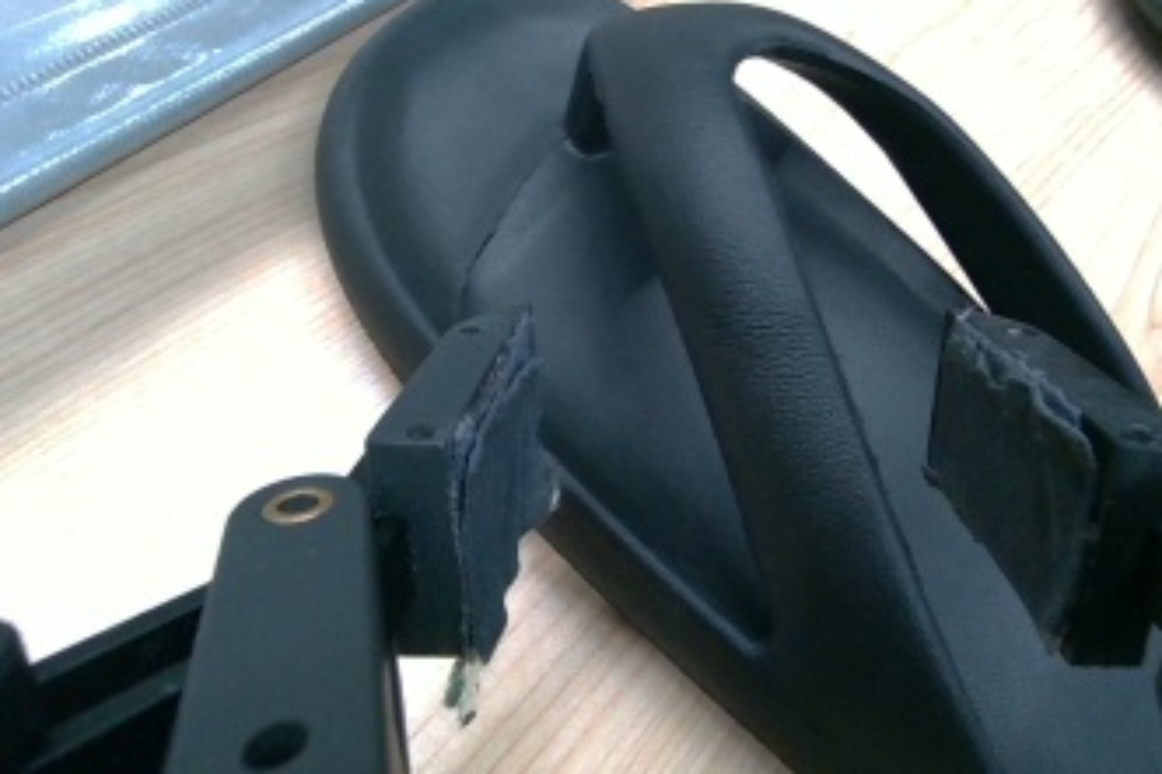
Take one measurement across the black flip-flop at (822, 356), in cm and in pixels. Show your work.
True size ≈ 11.2 cm
Endpoints: (584, 572), (1010, 187)
Apparent size = √((1010 - 584)² + (572 - 187)²) = 574 px
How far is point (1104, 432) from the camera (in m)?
0.073
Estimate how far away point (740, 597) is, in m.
0.132
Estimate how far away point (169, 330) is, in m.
0.161
